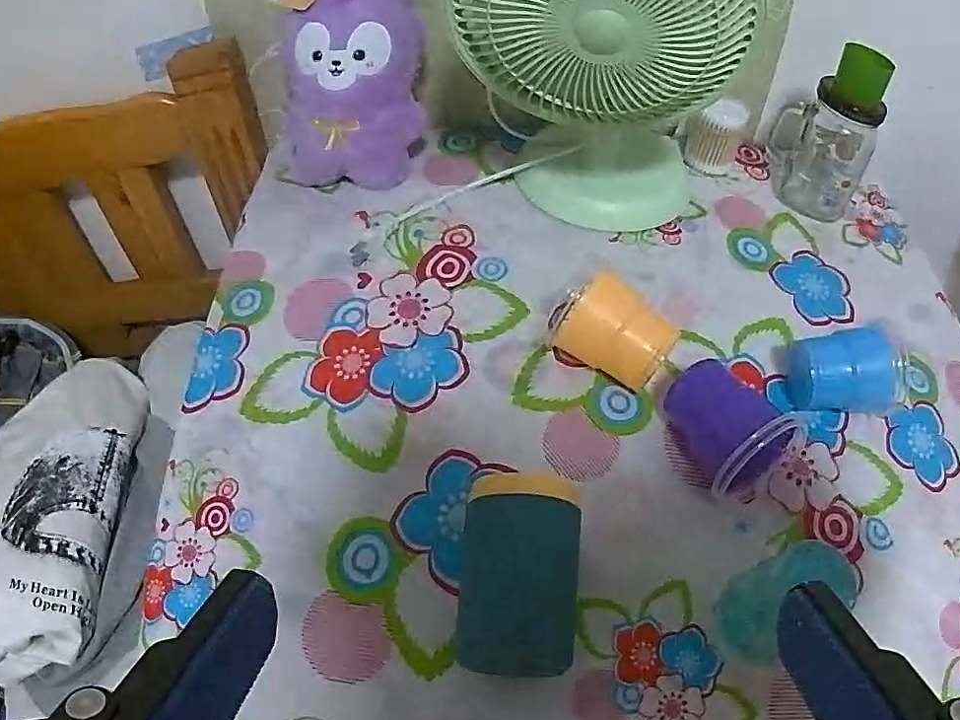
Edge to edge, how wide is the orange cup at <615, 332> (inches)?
3.0 in
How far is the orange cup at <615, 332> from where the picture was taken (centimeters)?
40.0 cm
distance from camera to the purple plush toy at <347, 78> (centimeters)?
46.1 cm
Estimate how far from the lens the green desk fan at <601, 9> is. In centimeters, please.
31.5 cm
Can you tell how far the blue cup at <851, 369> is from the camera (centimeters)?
39.2 cm
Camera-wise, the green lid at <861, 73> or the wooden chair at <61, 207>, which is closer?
The green lid
